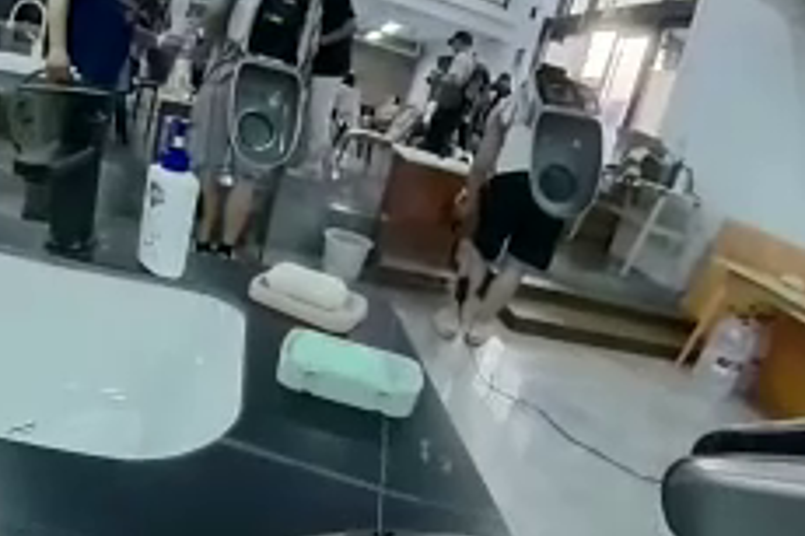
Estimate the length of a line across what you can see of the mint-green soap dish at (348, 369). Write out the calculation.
True size ≈ 11.7 cm
Opposite edges: (282, 354), (416, 394)
Size in pixels = √((416 - 282)² + (394 - 354)²) = 140 px
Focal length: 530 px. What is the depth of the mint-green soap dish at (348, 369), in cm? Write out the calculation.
Depth = focal length · true size / size in pixels = 530 · 11.7 / 140 = 44.3 cm
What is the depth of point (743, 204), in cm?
349.7
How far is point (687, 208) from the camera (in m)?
3.723
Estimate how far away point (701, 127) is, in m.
3.968
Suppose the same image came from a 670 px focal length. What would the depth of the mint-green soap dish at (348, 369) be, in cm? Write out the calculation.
Depth = focal length · true size / size in pixels = 670 · 11.7 / 140 = 56.0 cm
